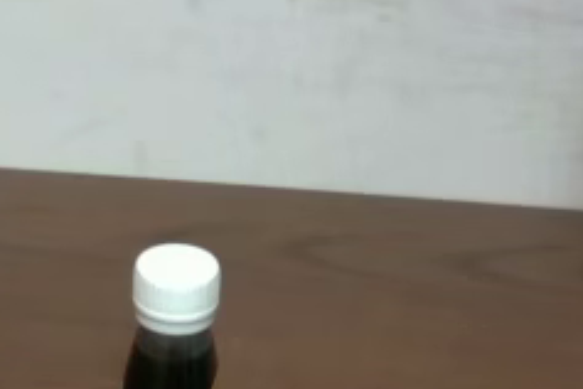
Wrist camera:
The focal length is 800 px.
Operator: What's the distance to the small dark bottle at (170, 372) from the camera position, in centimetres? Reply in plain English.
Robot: I'd estimate 28.0 cm.
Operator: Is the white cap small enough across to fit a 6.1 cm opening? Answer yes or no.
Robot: yes
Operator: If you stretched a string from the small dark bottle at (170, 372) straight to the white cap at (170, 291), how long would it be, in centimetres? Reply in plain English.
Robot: About 3.1 cm.
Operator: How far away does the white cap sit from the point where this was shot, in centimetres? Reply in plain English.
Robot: Depth: 26.7 cm.
